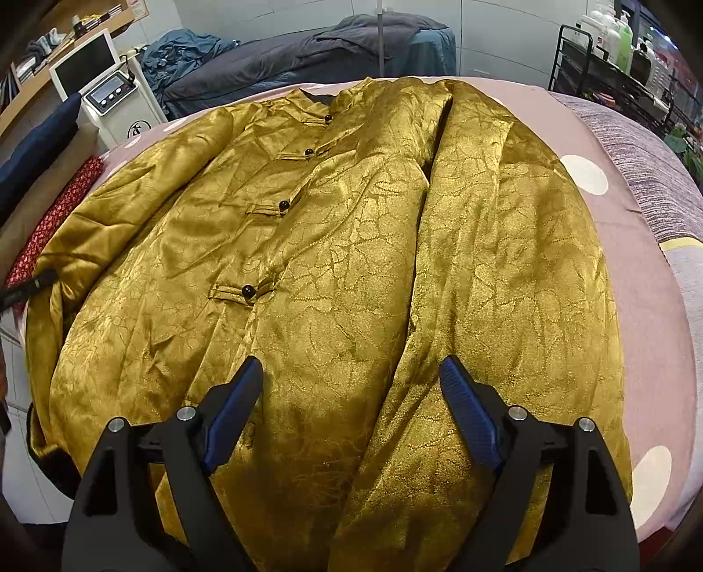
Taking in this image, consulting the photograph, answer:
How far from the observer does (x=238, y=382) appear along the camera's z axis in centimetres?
8.9

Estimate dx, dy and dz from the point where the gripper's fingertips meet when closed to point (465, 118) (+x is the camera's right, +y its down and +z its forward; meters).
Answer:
(0.075, -0.147, 0.012)

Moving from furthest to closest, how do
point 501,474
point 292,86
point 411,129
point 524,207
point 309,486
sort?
point 292,86 → point 411,129 → point 524,207 → point 309,486 → point 501,474

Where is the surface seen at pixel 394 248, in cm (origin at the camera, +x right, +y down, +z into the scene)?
(2.0, -1.6, 11.7)

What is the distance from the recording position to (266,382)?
111 millimetres

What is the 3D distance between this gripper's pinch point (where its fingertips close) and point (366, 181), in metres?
0.091

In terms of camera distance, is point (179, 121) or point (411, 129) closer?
point (411, 129)

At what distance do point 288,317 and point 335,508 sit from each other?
0.299 ft

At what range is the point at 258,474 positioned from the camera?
9.4 cm

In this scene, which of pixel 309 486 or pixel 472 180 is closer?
pixel 309 486

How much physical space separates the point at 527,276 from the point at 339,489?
0.122 m

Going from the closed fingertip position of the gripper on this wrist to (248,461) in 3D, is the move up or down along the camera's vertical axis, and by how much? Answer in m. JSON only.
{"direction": "down", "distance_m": 0.042}

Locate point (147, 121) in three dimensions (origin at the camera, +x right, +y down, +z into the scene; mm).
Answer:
(-987, -805, 856)

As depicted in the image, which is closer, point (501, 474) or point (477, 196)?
point (501, 474)

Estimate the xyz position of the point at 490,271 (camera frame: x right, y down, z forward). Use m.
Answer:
(0.061, -0.006, 0.106)

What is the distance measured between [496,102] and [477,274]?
163mm

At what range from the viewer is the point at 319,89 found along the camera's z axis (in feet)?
1.450

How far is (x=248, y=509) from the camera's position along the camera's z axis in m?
0.085

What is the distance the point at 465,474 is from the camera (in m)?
0.072

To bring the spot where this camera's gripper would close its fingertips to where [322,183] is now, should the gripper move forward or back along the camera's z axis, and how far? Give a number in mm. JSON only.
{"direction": "forward", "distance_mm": 25}

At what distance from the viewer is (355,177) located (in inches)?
5.48

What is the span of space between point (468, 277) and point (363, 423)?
0.244 ft

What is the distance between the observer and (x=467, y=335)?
3.93 inches

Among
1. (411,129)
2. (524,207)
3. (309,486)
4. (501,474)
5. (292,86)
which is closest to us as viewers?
(501,474)

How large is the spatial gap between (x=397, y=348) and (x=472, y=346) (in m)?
0.031

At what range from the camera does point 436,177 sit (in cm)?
13.0

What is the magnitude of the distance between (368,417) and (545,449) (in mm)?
69
